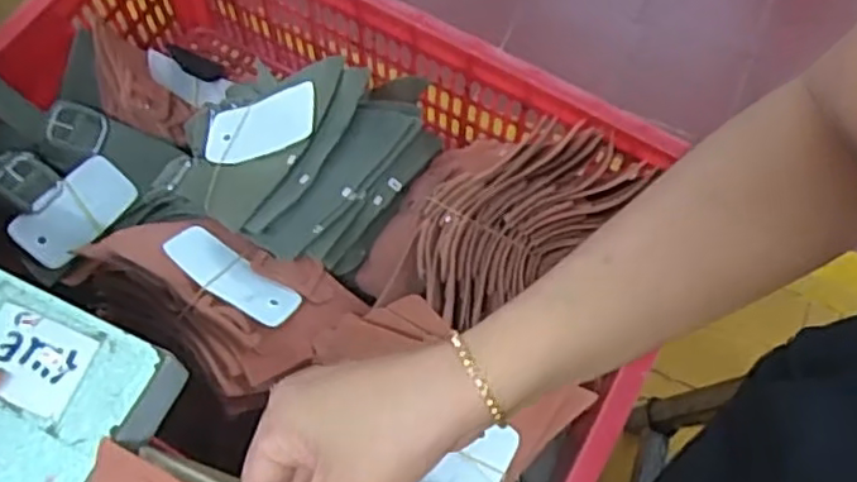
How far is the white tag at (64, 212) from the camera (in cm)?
67.3
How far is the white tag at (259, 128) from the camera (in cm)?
64.4
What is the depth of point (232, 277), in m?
0.593
